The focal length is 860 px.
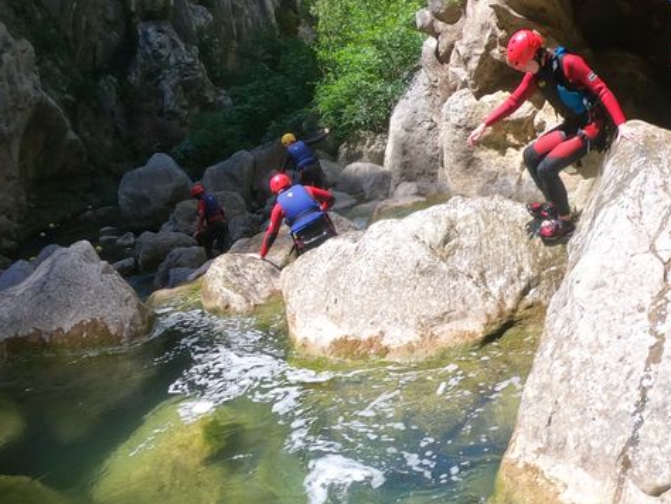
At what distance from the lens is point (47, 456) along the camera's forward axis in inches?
279

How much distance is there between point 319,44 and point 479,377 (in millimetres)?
25246

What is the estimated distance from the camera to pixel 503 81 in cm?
1223

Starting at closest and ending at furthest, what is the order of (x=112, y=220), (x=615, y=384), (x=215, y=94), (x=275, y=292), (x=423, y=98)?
(x=615, y=384), (x=275, y=292), (x=423, y=98), (x=112, y=220), (x=215, y=94)

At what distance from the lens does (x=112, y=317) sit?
32.1 ft

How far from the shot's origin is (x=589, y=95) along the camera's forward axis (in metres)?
6.95

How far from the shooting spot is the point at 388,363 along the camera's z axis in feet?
23.3

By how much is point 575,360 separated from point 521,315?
250 centimetres

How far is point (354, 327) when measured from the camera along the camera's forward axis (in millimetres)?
7432

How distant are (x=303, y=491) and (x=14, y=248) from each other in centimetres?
1631

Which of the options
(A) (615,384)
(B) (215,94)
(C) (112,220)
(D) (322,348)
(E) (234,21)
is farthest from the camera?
(E) (234,21)

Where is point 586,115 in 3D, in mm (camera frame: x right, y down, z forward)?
(2108, -1149, 7028)

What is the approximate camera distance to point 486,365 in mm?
6561

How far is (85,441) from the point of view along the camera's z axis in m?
7.26

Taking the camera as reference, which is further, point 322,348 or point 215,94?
point 215,94

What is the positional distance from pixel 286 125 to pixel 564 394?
19.9 meters

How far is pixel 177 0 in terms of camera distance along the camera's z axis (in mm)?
34447

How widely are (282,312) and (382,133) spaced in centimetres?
1132

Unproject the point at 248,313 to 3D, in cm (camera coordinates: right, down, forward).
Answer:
(-93, 69, 977)

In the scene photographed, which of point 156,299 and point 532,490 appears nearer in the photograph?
point 532,490

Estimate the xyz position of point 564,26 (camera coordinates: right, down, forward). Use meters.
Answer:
(2.93, -2.89, 10.77)

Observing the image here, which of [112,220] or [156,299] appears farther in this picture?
[112,220]

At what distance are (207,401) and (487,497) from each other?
3.14 meters
